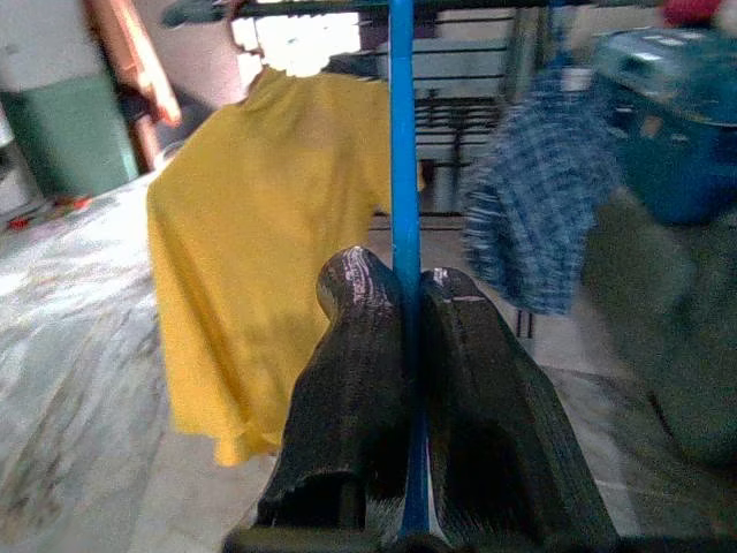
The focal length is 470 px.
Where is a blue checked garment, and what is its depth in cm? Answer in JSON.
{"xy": [536, 220], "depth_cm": 51.8}
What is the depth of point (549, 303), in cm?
58.1
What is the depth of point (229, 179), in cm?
53.5
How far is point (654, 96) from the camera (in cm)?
87.3
